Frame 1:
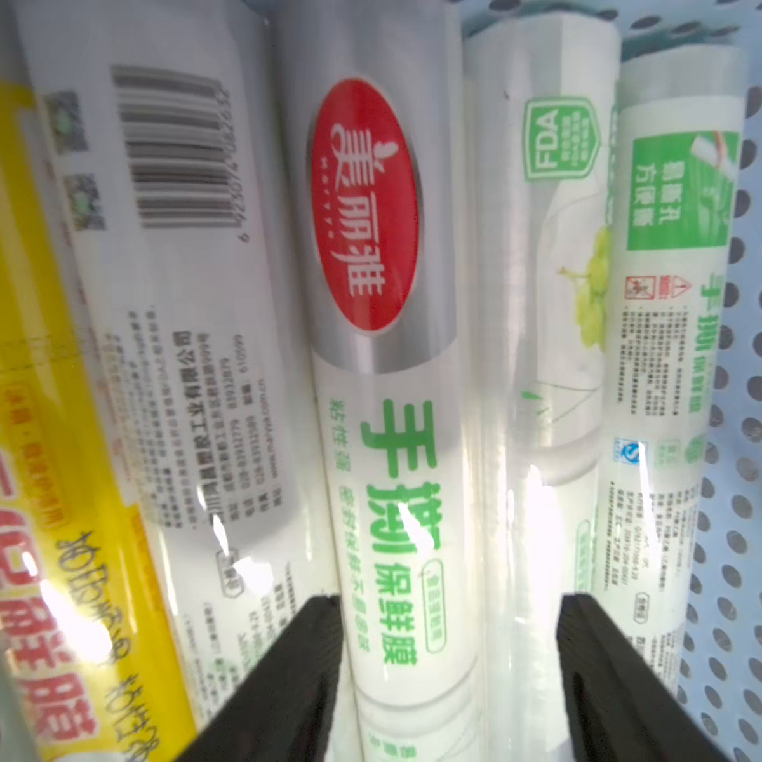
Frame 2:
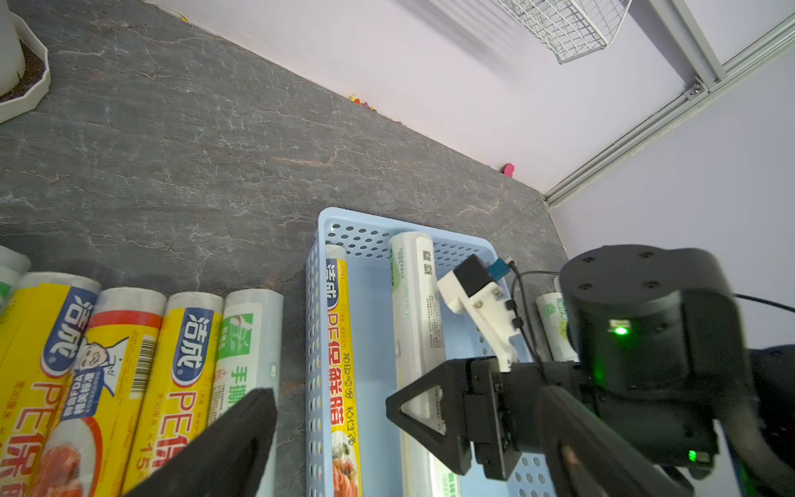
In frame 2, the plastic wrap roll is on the left.
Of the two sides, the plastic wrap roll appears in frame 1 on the right.
